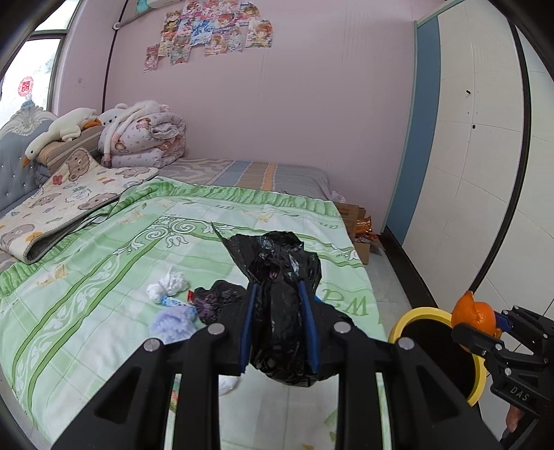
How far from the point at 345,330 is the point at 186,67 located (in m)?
2.058

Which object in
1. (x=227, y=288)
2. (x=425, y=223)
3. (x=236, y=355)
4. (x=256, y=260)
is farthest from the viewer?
(x=425, y=223)

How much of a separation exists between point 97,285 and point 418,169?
1739 mm

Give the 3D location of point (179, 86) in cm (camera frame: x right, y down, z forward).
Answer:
(-84.1, -129.2, 135.3)

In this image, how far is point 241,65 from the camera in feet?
4.121

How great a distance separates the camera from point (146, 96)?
4.581 feet

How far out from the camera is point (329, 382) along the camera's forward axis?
23.6cm

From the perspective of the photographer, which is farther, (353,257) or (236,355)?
(353,257)

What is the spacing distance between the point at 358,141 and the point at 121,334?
5.734 feet

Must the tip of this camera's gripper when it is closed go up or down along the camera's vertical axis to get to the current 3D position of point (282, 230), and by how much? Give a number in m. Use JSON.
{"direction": "up", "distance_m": 0.051}

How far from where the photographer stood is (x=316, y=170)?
144.2cm

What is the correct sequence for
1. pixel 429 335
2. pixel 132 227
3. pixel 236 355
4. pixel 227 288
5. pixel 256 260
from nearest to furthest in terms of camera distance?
pixel 236 355, pixel 256 260, pixel 227 288, pixel 429 335, pixel 132 227

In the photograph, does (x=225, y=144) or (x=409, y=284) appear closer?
(x=409, y=284)

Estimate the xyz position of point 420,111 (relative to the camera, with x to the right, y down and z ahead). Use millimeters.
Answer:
(1060, -921, 1108)

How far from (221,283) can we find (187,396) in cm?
28.7

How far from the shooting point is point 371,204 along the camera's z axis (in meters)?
1.685

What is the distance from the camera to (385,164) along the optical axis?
150.5 centimetres

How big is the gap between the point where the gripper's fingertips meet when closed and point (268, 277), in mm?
11

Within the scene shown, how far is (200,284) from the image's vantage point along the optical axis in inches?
15.24

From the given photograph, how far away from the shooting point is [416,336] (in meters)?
0.392

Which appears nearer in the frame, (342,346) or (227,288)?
(342,346)

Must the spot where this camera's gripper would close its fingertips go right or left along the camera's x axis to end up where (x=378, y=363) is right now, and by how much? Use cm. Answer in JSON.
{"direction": "right", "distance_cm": 3.9}

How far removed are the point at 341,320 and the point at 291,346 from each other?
0.027 meters

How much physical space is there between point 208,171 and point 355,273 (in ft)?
3.653

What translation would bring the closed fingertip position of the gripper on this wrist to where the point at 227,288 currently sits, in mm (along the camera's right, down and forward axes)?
(-77, 46, 183)

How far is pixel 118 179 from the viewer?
0.842 metres

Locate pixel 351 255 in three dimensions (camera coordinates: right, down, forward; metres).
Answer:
(0.199, 0.054, 0.550)
